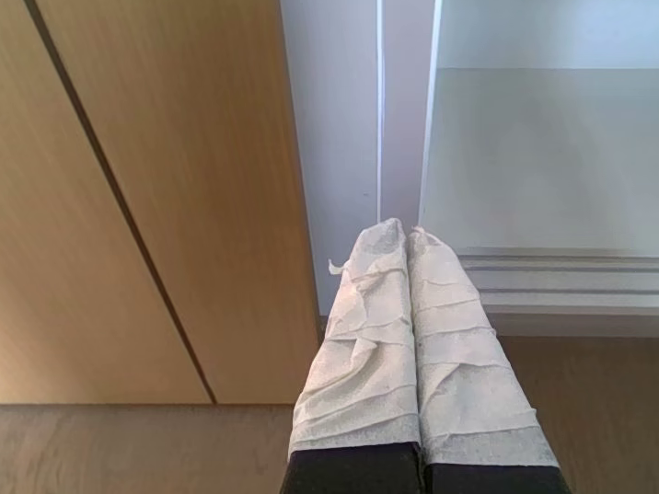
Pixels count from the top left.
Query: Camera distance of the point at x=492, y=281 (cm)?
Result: 92.3 cm
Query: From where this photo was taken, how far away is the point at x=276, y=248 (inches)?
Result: 23.5 in
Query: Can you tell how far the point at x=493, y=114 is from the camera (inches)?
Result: 46.4 in
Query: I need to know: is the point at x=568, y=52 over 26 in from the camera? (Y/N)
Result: Y
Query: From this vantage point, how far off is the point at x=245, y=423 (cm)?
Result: 87.4 cm
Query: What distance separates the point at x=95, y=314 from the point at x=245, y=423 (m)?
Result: 0.296 m
